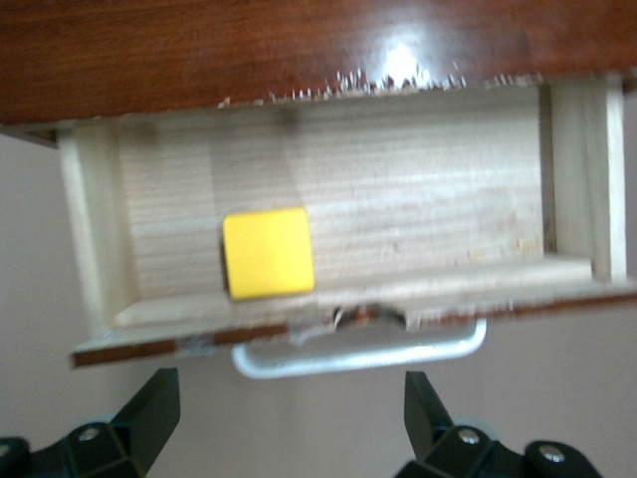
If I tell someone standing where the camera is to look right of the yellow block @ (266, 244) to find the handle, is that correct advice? yes
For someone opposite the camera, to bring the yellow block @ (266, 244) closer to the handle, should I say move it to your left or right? left
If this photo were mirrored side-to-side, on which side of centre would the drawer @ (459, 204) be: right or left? left
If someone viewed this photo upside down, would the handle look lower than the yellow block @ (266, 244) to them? no
